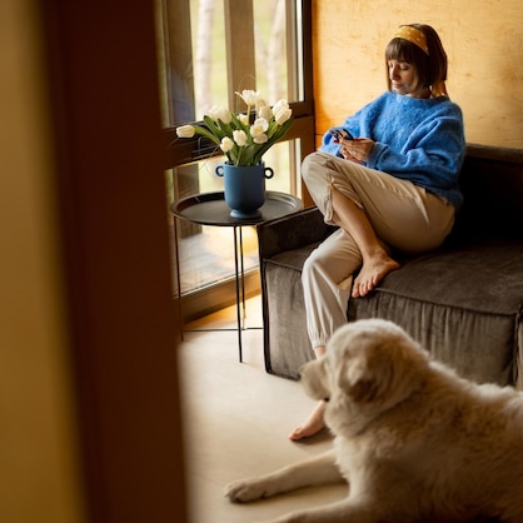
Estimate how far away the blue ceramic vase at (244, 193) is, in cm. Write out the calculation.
Edges: (214, 172), (273, 172)
Real size ≈ 22.1 cm
Apparent size = 273 - 214 = 59 px
Focal length ≈ 860 px
Depth = focal length · real size / apparent size = 860 · 22.1 / 59 = 322.1 cm
